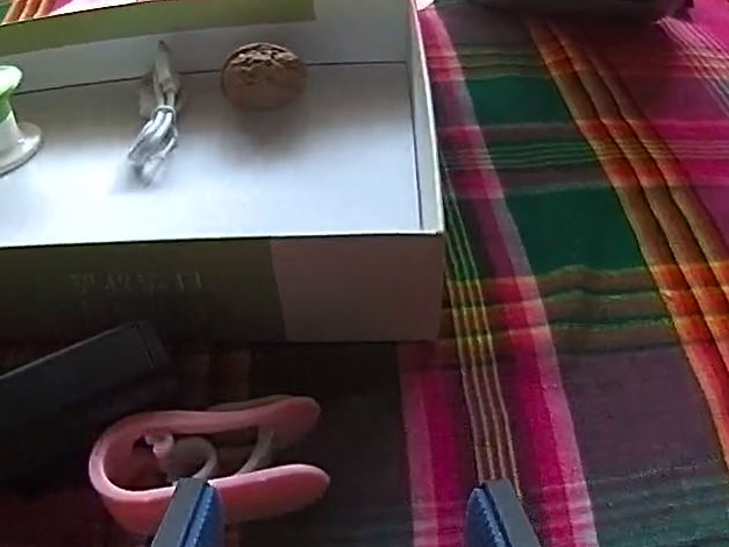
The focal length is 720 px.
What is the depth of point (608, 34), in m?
0.291
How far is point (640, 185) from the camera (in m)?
0.216
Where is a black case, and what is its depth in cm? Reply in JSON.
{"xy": [48, 406], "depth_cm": 14.1}
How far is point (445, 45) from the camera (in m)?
0.285
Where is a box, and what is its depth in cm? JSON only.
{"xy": [65, 290], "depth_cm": 16.6}
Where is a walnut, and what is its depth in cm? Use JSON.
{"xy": [265, 75], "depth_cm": 23.4}
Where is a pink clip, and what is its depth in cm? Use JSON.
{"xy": [216, 453], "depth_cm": 14.7}
